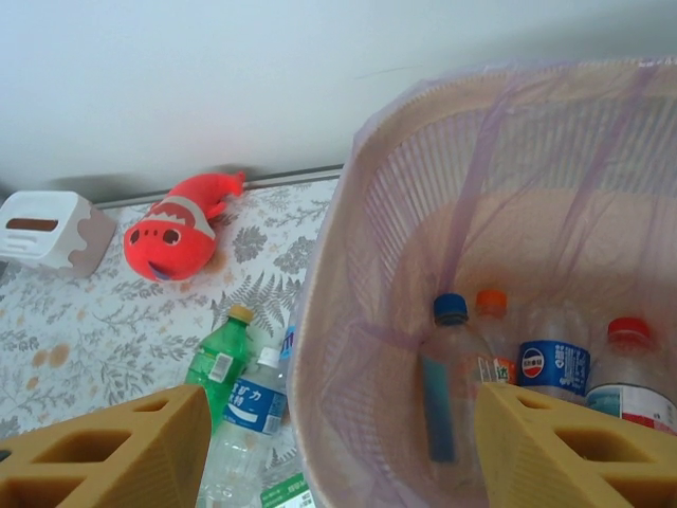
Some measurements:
Operator: In the picture, is moving to the blue cap at (450, 309) from the centre a move away from or towards the left edge?
Robot: Away from.
Operator: If a zoomed-in crop is centered on the blue cap at (450, 309) and I want it on the green bottle at (222, 357) instead, which way do I slide the crop, right or left?
Robot: Left.
Operator: Were the photo reflected across its vertical midline, where would the green bottle at (222, 357) end up, right or left?
Robot: Right.
